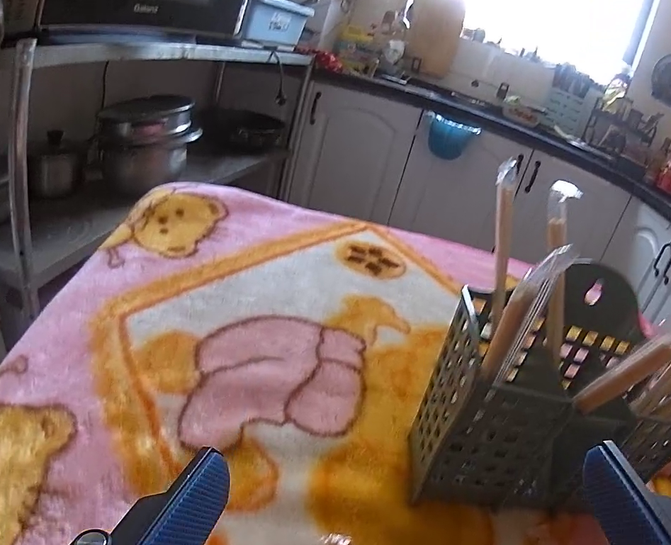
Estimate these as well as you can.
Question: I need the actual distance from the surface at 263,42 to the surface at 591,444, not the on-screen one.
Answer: 1340 millimeters

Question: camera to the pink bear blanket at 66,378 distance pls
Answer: 276 millimeters

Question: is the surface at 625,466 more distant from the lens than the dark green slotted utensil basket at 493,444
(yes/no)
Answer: no

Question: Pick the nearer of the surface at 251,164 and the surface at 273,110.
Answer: the surface at 251,164

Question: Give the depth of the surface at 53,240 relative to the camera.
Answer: 688 millimeters

